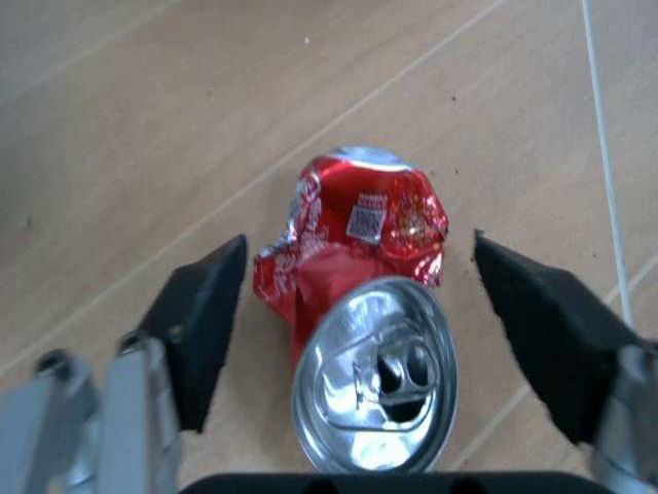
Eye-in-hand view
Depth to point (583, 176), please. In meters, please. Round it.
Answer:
Approx. 0.17 meters
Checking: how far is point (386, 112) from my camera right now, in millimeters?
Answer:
Approx. 200 millimeters
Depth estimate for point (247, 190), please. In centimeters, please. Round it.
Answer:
Approx. 20 centimeters
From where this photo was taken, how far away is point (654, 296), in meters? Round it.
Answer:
Approx. 0.15 meters
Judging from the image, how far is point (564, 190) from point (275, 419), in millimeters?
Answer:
Approx. 169 millimeters
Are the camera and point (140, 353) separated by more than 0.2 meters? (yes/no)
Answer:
No
